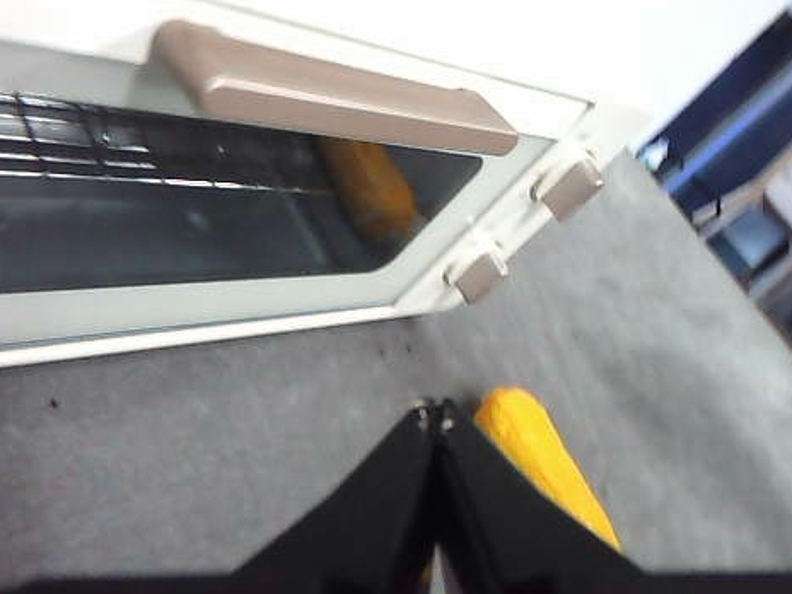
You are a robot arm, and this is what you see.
Input: Say the beige bar handle is blown leftward. Does it drift toward the edge or the middle of the image?
Output: the edge
Input: In a left-to-right mirrored copy of this picture, which half holds the beige bar handle: right or left?
Output: right
